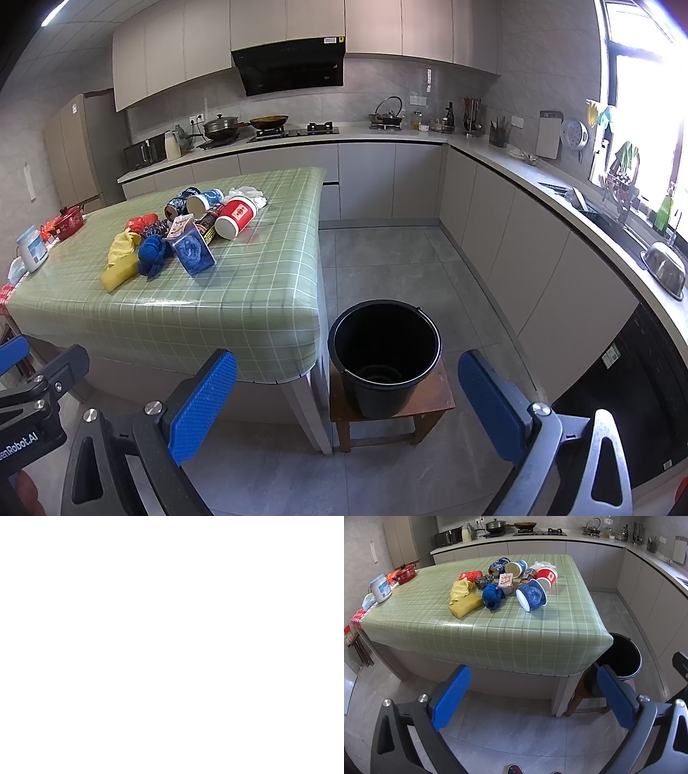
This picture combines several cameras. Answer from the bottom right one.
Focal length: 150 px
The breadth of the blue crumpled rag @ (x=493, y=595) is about 7.0 cm.
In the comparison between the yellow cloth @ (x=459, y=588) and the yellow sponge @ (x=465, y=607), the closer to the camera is the yellow sponge.
